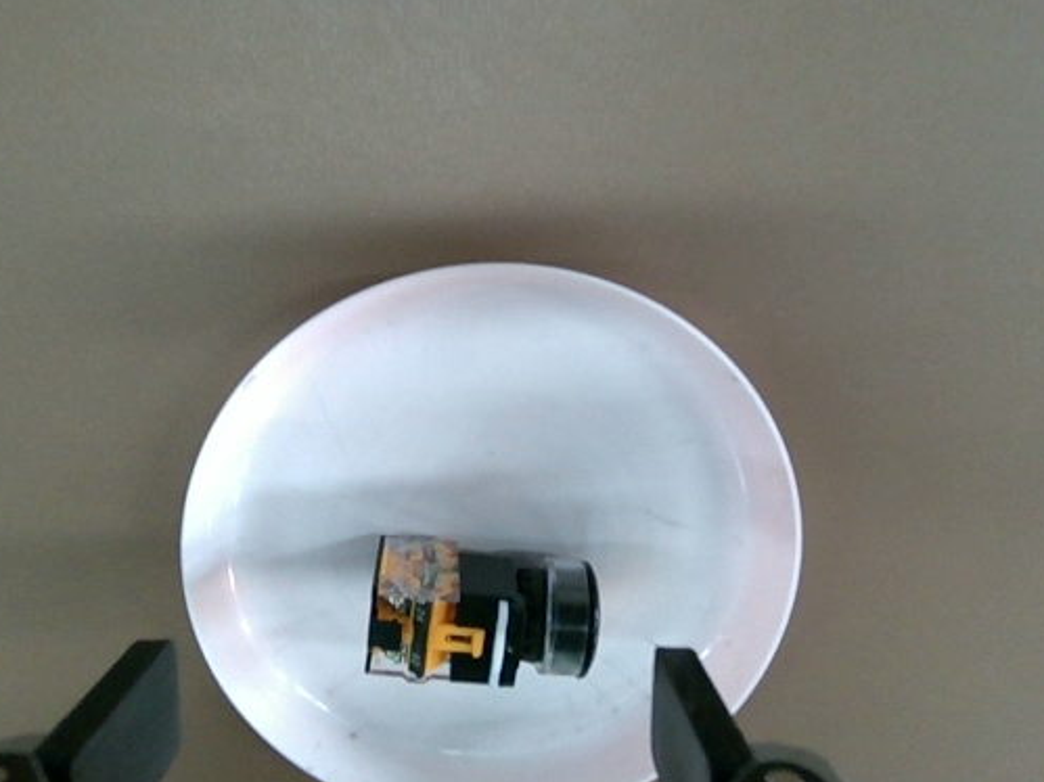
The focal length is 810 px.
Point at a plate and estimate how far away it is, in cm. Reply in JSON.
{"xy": [492, 408], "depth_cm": 24.6}
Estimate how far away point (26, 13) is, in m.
0.217
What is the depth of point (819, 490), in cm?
26.0
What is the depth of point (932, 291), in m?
0.245
